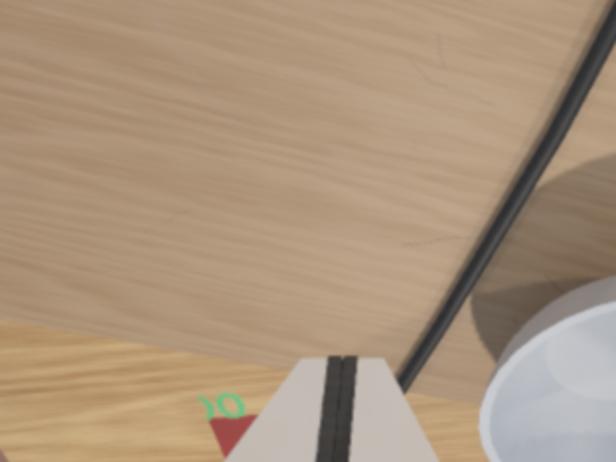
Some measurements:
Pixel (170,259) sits 9.9 inches from the camera.
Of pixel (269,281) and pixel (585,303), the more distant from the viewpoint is pixel (269,281).
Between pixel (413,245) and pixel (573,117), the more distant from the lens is pixel (413,245).
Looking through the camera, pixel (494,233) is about 9.0 inches away.
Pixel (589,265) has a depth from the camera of 9.3 inches.
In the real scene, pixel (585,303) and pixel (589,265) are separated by 1.3 inches, point to point.
